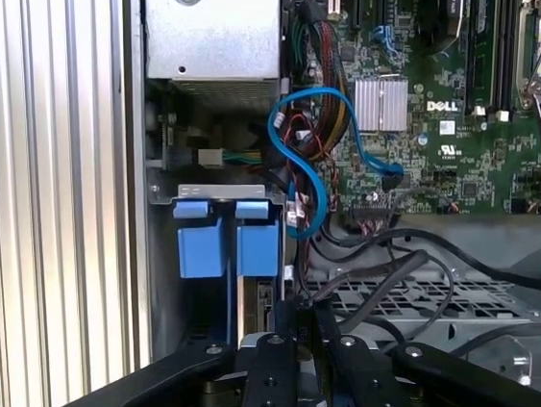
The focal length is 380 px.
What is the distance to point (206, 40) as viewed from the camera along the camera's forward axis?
0.576 feet

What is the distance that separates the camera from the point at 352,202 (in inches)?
12.94

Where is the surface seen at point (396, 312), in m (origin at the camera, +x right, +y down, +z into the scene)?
(0.090, 0.078, 0.272)

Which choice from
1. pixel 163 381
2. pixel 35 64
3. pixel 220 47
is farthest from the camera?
pixel 35 64

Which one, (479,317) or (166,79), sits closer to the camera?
(166,79)

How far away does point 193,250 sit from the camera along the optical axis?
0.638 ft

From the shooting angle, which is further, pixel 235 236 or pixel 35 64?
pixel 35 64

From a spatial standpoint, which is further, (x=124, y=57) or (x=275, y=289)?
(x=124, y=57)

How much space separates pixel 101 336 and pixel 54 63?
0.821 ft

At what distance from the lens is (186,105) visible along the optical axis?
0.218 meters

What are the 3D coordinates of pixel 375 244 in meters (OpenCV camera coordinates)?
(0.090, 0.035, 0.327)

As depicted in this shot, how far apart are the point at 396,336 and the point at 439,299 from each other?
0.086m

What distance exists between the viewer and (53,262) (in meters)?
0.347

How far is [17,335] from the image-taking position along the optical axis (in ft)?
1.152

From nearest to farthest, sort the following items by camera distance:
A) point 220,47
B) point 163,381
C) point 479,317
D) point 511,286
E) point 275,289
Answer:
point 163,381, point 220,47, point 275,289, point 479,317, point 511,286

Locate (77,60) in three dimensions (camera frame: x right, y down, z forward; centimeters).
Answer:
(-17.0, -12.6, 33.1)

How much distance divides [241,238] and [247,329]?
0.051 meters

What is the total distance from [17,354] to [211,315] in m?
0.195

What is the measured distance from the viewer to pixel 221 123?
12.31 inches

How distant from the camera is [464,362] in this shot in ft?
0.323

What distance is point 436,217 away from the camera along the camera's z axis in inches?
13.49

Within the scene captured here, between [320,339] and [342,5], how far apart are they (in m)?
0.282
